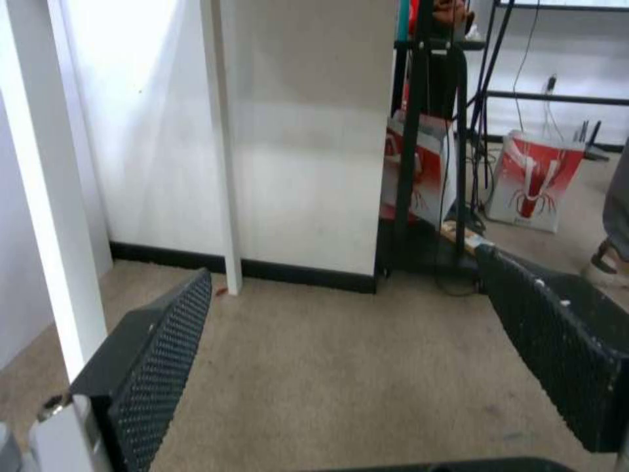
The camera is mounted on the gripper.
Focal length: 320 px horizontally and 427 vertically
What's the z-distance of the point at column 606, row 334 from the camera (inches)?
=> 2.7
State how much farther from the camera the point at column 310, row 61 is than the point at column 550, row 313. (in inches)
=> 29.3
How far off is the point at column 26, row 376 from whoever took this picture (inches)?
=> 28.7
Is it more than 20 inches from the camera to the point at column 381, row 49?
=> Yes.
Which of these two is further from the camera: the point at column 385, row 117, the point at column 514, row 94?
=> point at column 514, row 94
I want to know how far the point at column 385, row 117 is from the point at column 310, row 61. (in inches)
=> 8.9
